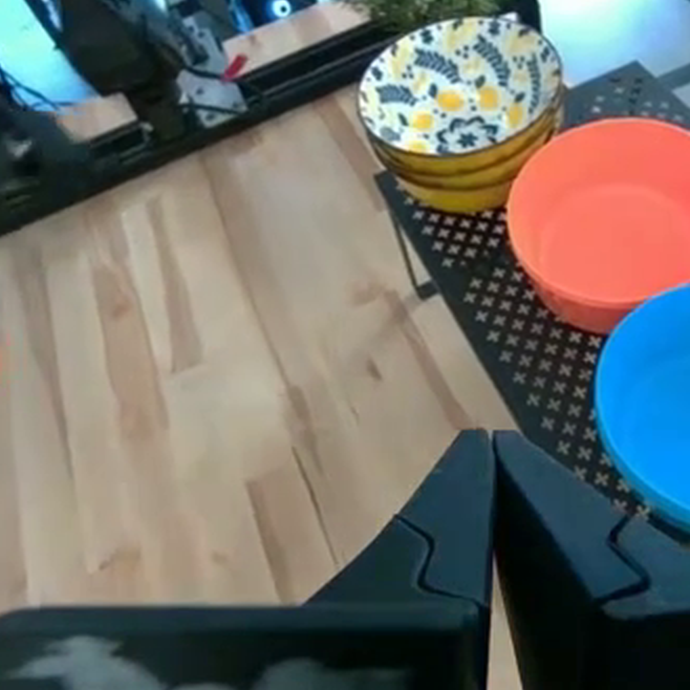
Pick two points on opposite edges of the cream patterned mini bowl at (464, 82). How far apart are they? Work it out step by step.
Real span ≈ 11.9 cm
Edges: (366, 125), (559, 61)
Span in pixels = sqrt((559 - 366)^2 + (125 - 61)^2) = 203 px
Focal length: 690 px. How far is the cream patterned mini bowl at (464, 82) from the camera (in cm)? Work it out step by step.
Depth = focal length * real span / span in pixels = 690 * 11.9 / 203 = 40.4 cm
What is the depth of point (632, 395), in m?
0.33
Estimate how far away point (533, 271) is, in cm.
35.5
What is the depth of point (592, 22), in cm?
220.0
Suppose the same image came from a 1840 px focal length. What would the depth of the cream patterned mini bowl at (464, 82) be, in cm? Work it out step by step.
Depth = focal length * real span / span in pixels = 1840 * 11.9 / 203 = 107.9 cm
